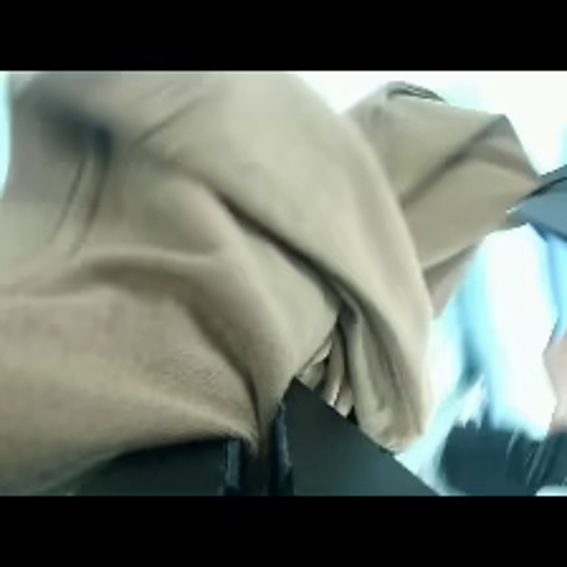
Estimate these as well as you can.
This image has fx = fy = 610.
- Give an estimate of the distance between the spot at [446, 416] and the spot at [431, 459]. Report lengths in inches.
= 1.9
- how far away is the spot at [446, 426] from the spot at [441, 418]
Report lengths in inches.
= 0.5
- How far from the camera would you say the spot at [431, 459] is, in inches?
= 25.1
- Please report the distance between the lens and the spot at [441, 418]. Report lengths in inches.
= 25.5
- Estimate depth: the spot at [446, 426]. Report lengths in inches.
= 25.7
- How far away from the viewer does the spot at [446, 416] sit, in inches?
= 25.7
